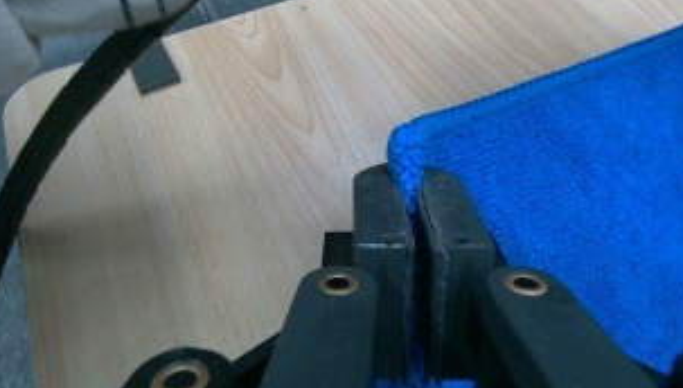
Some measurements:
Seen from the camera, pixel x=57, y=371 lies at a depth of 17.4 cm.
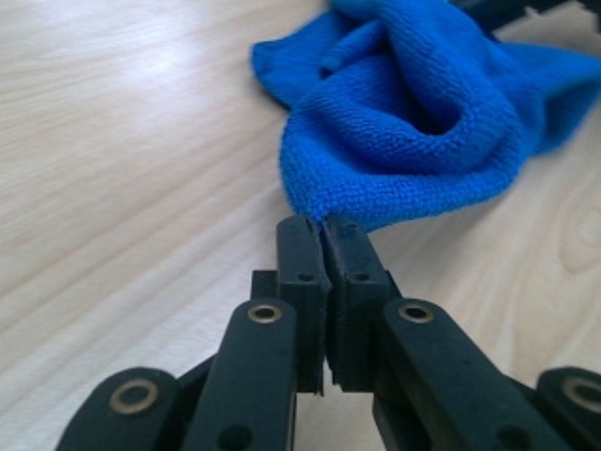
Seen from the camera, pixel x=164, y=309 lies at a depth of 12.7 cm.
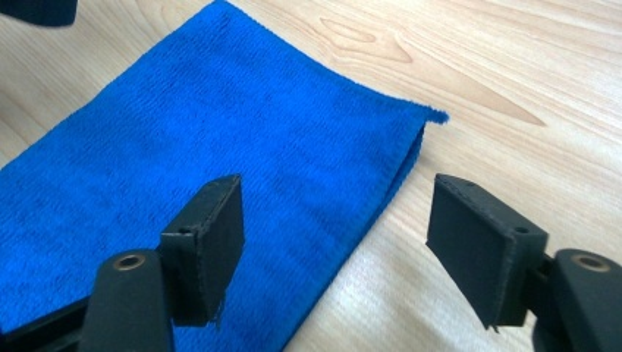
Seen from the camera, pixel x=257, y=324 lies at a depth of 11.6 cm.
